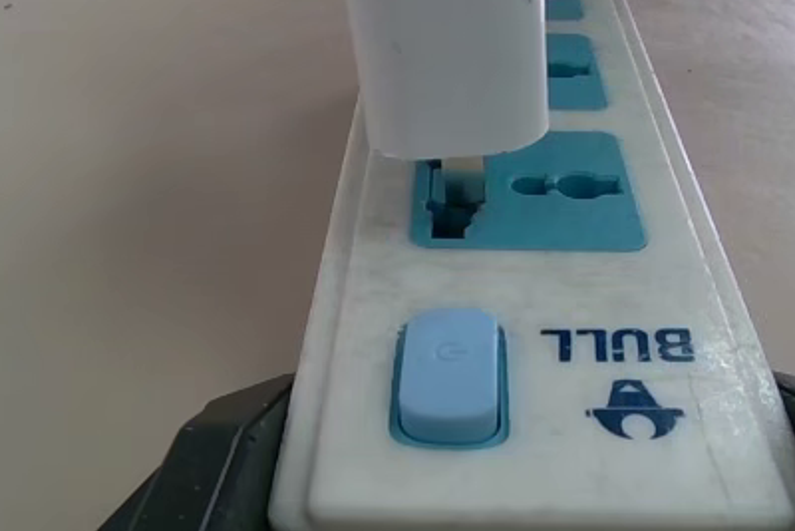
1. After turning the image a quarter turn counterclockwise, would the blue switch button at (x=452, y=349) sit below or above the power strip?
below
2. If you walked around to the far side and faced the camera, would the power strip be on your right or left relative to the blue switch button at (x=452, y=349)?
left
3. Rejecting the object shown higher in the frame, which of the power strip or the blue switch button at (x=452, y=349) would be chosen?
the power strip
